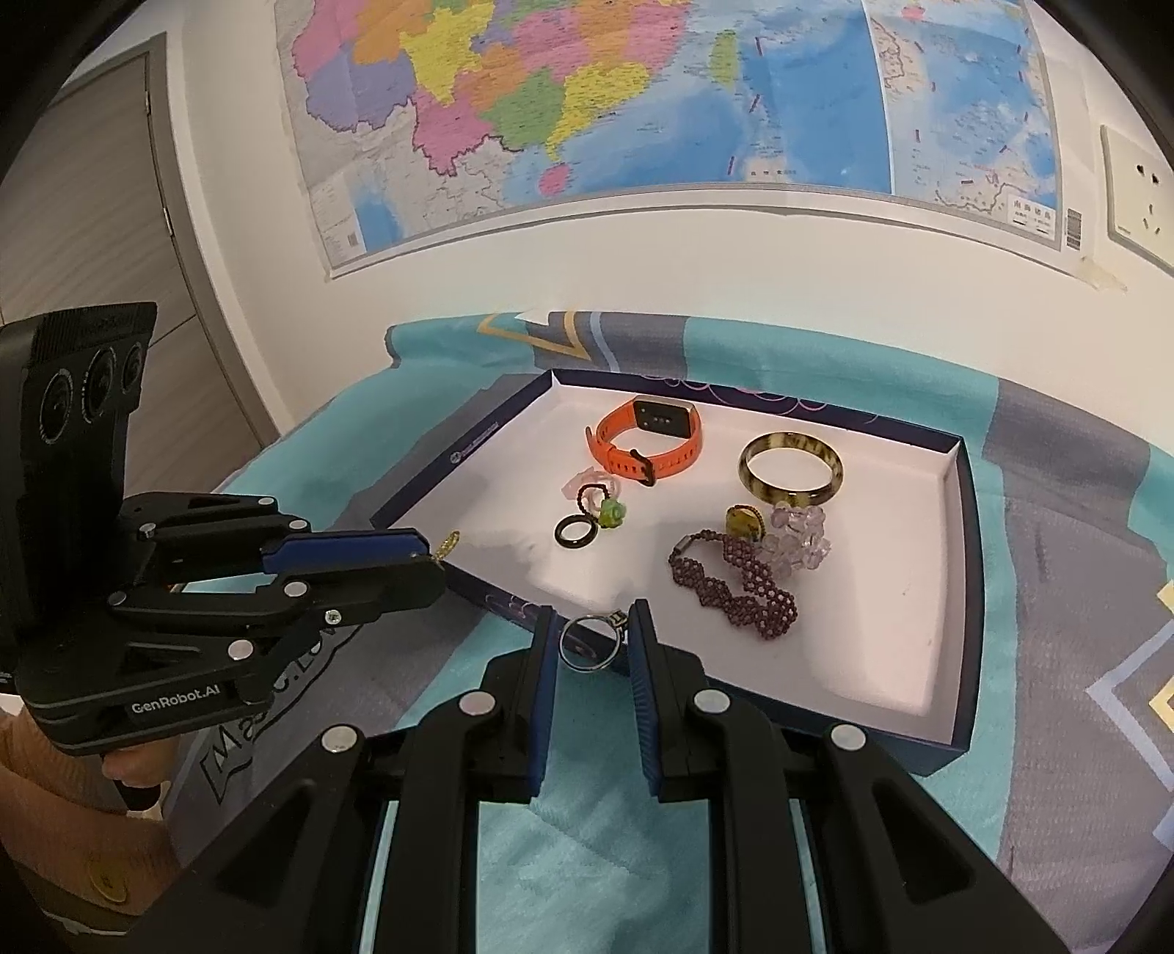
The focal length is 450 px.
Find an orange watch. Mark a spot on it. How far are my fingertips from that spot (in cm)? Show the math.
Where the fingertips would meet: at (593, 631), depth ≈ 12.9 cm
Orange watch: at (654, 415), depth ≈ 28.7 cm
Forward = object depth − fingertip depth = 28.7 − 12.9 = 15.8 cm
Right of the fingertips ≈ 4.1 cm
Down from the fingertips ≈ -9.7 cm
Total distance = √(forward² + right² + down²) = √(15.8² + 4.1² + (-9.7)²) = 19.0 cm
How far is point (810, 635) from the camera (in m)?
0.17
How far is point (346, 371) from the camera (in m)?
0.78
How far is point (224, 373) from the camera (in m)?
0.99
